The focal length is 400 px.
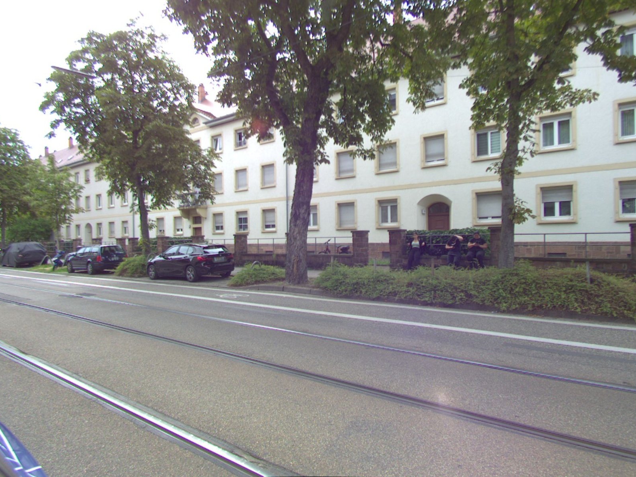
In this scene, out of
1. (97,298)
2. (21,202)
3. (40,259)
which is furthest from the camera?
(21,202)

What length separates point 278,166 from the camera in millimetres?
26657

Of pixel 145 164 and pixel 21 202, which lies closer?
pixel 145 164

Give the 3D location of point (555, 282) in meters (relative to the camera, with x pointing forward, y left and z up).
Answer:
(7.89, -4.71, -0.85)

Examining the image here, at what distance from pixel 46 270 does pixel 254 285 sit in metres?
17.7

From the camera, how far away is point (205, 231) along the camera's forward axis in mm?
31435

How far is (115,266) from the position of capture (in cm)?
1984

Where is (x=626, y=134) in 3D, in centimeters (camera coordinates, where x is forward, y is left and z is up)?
(1570, -1217, 398)

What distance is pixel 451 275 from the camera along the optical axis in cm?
944

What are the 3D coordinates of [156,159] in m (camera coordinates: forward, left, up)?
(16.71, 6.83, 3.26)

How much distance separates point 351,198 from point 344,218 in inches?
50.0

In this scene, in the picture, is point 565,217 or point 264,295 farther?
point 565,217

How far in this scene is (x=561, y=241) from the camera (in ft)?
55.5

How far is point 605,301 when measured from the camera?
729 centimetres

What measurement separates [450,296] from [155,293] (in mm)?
7937

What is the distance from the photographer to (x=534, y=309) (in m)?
7.70

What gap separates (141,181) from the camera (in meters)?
18.6

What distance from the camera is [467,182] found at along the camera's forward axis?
1920 cm

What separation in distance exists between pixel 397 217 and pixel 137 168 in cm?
1308

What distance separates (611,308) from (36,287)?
15.8 metres

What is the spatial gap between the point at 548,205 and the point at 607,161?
8.71 ft

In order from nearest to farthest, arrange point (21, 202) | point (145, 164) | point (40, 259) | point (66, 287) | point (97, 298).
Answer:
1. point (97, 298)
2. point (66, 287)
3. point (145, 164)
4. point (40, 259)
5. point (21, 202)

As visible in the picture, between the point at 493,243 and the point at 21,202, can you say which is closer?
the point at 493,243
